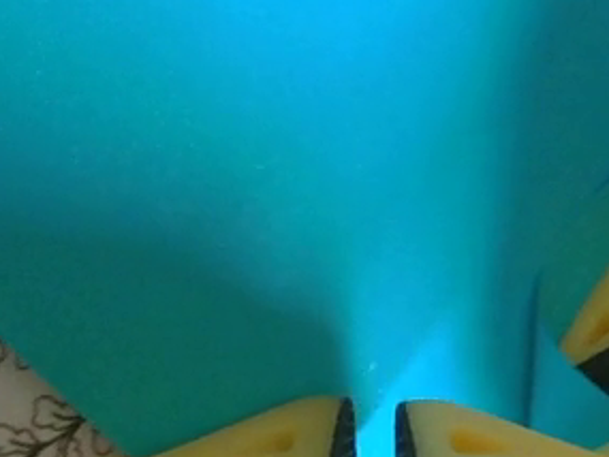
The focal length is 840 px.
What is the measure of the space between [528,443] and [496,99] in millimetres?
44

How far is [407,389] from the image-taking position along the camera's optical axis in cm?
10.6

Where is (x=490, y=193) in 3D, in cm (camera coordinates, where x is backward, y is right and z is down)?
(-10.7, 2.4, -0.5)

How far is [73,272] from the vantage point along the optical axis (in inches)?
2.99

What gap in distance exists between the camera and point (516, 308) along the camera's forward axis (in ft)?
0.380

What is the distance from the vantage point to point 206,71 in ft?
0.259

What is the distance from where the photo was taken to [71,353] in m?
0.078

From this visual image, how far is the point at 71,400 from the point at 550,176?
0.070 metres

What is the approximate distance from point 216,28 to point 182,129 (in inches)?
0.40

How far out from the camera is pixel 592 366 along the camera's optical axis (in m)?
0.117

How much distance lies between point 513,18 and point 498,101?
1.1cm

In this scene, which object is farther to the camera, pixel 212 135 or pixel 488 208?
pixel 488 208

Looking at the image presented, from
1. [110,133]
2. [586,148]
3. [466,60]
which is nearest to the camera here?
[110,133]

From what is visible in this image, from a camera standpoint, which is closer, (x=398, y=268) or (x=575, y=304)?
(x=398, y=268)

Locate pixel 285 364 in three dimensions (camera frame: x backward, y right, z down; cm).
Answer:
(-9.3, -0.2, 1.4)

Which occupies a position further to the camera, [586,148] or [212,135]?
[586,148]

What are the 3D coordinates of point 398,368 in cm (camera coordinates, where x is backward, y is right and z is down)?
(-10.4, 1.2, 1.7)

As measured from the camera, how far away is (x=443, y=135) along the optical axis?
3.93 inches

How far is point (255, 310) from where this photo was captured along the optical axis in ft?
0.292

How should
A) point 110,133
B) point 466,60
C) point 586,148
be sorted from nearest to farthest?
point 110,133, point 466,60, point 586,148

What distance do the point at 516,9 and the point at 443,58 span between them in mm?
14

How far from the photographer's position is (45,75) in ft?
0.230

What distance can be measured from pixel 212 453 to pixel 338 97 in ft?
0.124
